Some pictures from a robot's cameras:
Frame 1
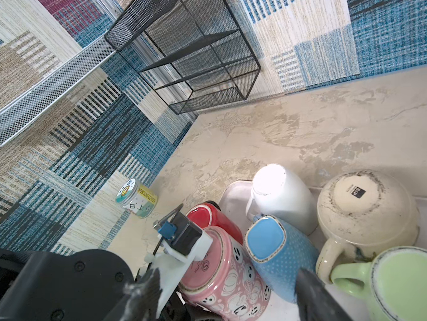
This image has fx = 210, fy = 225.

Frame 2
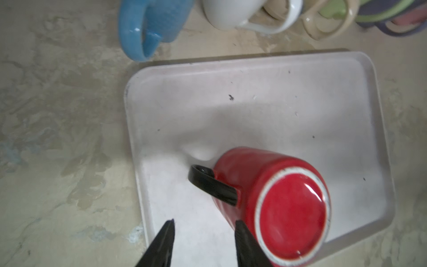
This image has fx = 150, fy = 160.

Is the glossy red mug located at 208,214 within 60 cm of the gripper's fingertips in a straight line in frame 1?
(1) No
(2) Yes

2

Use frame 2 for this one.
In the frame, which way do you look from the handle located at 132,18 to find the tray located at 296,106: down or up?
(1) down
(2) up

1

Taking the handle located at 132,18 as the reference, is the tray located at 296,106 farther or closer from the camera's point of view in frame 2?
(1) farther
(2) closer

1

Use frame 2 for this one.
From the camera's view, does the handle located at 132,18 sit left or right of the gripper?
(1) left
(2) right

1

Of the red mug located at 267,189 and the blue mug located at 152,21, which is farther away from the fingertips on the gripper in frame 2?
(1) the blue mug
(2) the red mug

1

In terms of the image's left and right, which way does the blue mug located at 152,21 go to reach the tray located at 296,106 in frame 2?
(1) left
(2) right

2

